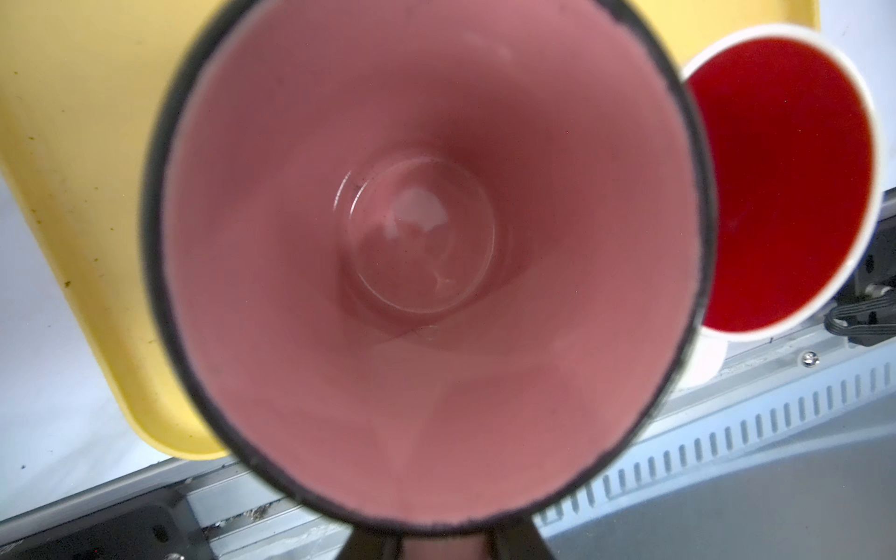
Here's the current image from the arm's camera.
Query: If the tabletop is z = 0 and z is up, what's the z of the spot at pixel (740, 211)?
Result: about 1.9 in
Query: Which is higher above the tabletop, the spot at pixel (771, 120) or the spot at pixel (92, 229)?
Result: the spot at pixel (771, 120)
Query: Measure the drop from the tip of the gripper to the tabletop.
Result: about 3.2 in
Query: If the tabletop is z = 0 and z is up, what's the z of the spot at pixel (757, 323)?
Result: about 3.2 in
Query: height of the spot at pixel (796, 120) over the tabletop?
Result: about 2.8 in
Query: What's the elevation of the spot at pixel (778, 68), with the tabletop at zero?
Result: about 3.0 in
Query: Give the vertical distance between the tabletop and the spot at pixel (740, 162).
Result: about 1.9 in
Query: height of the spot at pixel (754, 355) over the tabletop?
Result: about 0.0 in
